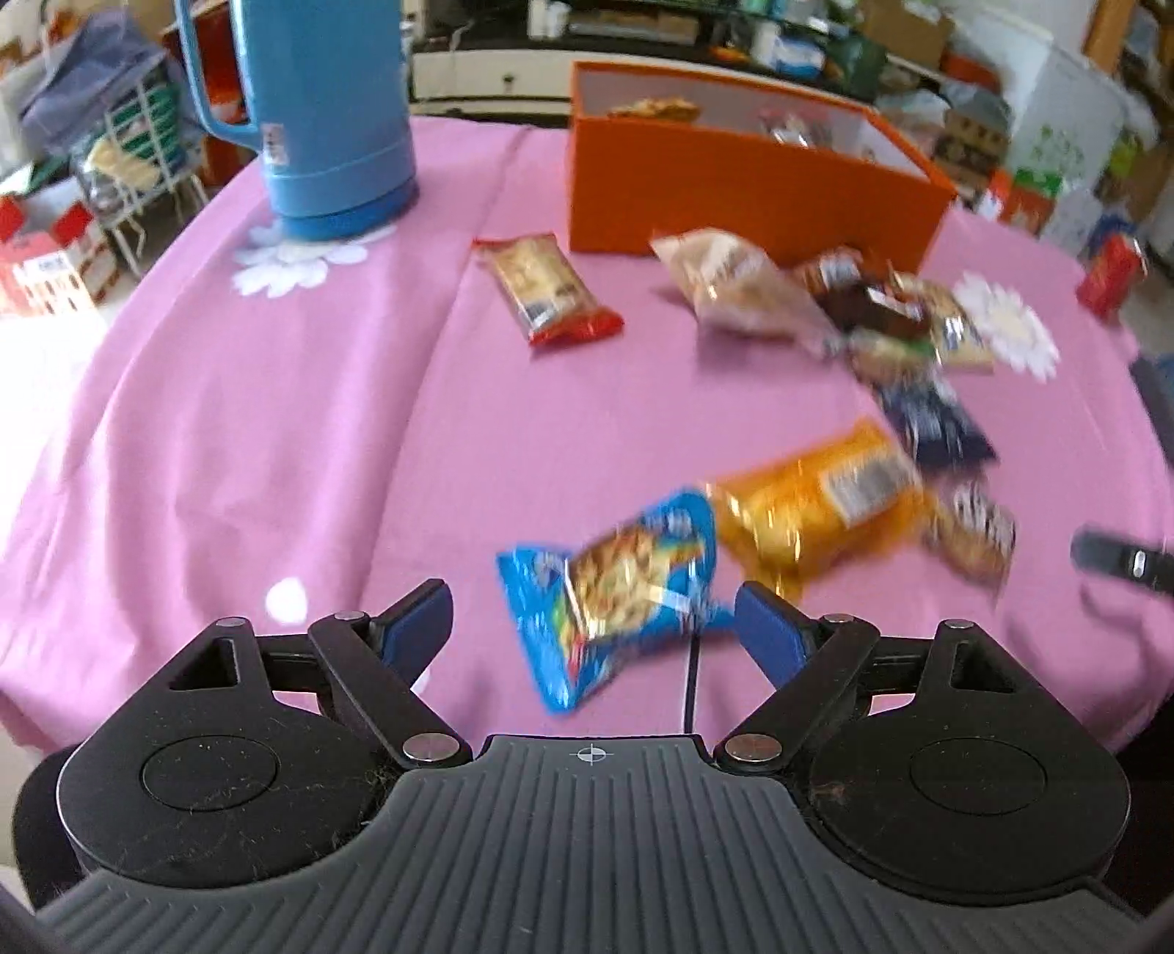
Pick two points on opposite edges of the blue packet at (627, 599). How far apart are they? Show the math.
Actual size ≈ 7.8 cm
Endpoints: (521, 636), (713, 571)
Size in the image = √((713 - 521)² + (636 - 571)²) = 203 px
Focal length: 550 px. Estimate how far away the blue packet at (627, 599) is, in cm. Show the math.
Depth = focal length · actual size / size in the image = 550 · 7.8 / 203 = 21.1 cm
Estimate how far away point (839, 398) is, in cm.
30.3
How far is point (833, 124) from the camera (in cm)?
41.2
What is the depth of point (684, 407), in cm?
28.9
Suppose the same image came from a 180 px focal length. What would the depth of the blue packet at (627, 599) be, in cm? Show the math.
Depth = focal length · actual size / size in the image = 180 · 7.8 / 203 = 6.9 cm
